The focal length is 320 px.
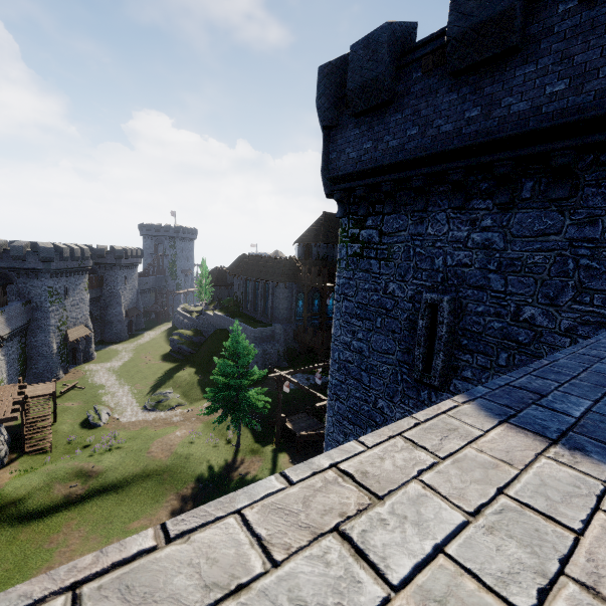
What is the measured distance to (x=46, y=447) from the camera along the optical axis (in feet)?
90.9

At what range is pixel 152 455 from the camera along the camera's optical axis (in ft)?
86.8

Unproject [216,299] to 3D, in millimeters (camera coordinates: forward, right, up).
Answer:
(64340, -17272, 649)

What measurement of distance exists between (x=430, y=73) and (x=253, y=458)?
89.2 ft

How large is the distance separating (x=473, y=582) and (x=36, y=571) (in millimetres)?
26117

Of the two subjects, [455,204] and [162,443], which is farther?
[162,443]

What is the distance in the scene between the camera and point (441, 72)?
744 centimetres

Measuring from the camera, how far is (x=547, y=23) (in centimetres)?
582

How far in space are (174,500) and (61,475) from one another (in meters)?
8.41

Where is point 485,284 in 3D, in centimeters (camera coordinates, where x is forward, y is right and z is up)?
(735, 419, 42)

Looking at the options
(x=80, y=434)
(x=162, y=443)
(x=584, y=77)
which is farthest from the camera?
(x=80, y=434)

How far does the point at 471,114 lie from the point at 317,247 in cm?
4505

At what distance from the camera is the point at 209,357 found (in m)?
46.4

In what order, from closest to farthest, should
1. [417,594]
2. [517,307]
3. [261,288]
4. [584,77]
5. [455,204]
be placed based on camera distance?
1. [417,594]
2. [584,77]
3. [517,307]
4. [455,204]
5. [261,288]

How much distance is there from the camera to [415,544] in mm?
866

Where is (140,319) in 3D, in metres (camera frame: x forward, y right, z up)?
(69.24, -34.98, -3.41)

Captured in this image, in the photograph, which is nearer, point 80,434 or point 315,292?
point 80,434

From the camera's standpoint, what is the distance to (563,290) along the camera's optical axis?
6227 millimetres

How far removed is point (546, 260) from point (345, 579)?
7549 millimetres

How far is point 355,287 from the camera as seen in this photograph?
34.7 feet

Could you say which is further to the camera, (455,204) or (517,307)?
(455,204)

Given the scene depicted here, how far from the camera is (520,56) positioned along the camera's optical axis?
6184 mm

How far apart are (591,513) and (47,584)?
149 centimetres
